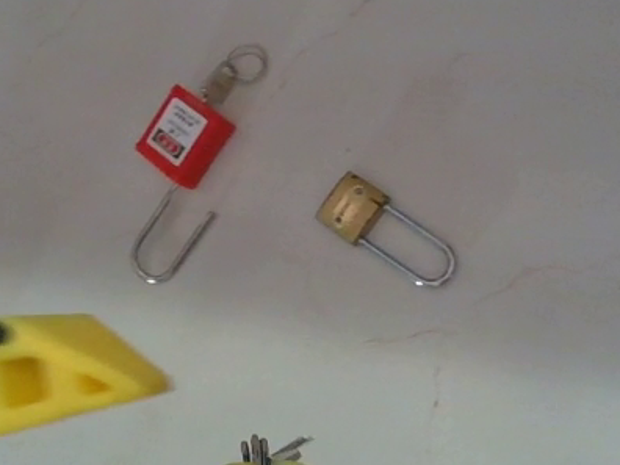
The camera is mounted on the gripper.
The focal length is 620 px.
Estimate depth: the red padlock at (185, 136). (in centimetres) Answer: It's 34.2 centimetres away.
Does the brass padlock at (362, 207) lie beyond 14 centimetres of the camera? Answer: yes
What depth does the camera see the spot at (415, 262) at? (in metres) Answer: It's 0.312 metres away.
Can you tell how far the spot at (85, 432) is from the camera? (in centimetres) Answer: The spot at (85, 432) sits about 35.8 centimetres away.
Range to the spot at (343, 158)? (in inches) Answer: Depth: 13.1 inches.
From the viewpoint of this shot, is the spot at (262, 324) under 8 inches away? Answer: no
